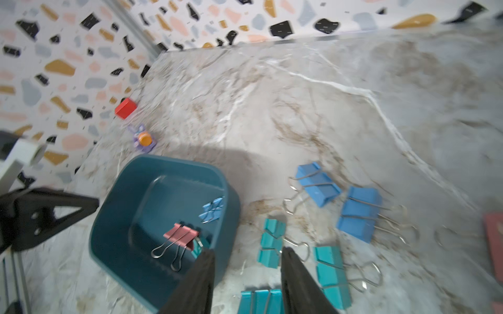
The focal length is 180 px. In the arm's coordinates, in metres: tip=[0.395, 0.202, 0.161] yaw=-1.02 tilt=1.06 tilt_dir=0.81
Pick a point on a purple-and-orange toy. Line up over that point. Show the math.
Purple-and-orange toy: at (144, 140)
Spot straight below the gripper: (299, 264)
Gap right in the image ~ -0.307 m
Gap up in the image ~ 0.228 m
Image right, in the arm's axes = (cos(yaw), sin(yaw)) = (cos(-1.02), sin(-1.02)) = (0.523, -0.852)
Image up, in the arm's axes = (-sin(yaw), cos(yaw)) = (0.852, 0.523)
Move = gap right * image right + gap up * image up = -0.307 * (0.523, -0.852) + 0.228 * (0.852, 0.523) = (0.034, 0.381) m
Target = tip + move = (0.395, 0.202) + (0.034, 0.381) = (0.429, 0.583) m
Length of the move = sqrt(0.034**2 + 0.381**2) = 0.383 m
Lined up before the move (within 0.02 m)? 0.383 >= 0.02, so no
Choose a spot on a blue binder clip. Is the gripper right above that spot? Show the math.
Blue binder clip: at (315, 181)
Spot straight below the gripper: (299, 264)
Gap right in the image ~ 0.036 m
Gap up in the image ~ 0.081 m
Image right, in the arm's axes = (cos(yaw), sin(yaw)) = (cos(-1.02), sin(-1.02)) = (0.523, -0.852)
Image up, in the arm's axes = (-sin(yaw), cos(yaw)) = (0.852, 0.523)
Move = gap right * image right + gap up * image up = 0.036 * (0.523, -0.852) + 0.081 * (0.852, 0.523) = (0.088, 0.012) m
Target = tip + move = (0.395, 0.202) + (0.088, 0.012) = (0.483, 0.214) m
Length of the move = sqrt(0.088**2 + 0.012**2) = 0.089 m
Lined up (within 0.02 m)? 0.089 >= 0.02, so no
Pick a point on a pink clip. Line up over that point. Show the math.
Pink clip: at (179, 230)
Spot straight below the gripper: (299, 264)
Gap right in the image ~ -0.180 m
Gap up in the image ~ 0.044 m
Image right, in the arm's axes = (cos(yaw), sin(yaw)) = (cos(-1.02), sin(-1.02)) = (0.523, -0.852)
Image up, in the arm's axes = (-sin(yaw), cos(yaw)) = (0.852, 0.523)
Move = gap right * image right + gap up * image up = -0.180 * (0.523, -0.852) + 0.044 * (0.852, 0.523) = (-0.057, 0.176) m
Target = tip + move = (0.395, 0.202) + (-0.057, 0.176) = (0.338, 0.378) m
Length of the move = sqrt((-0.057)**2 + 0.176**2) = 0.185 m
Lined up before the move (within 0.02 m)? 0.185 >= 0.02, so no
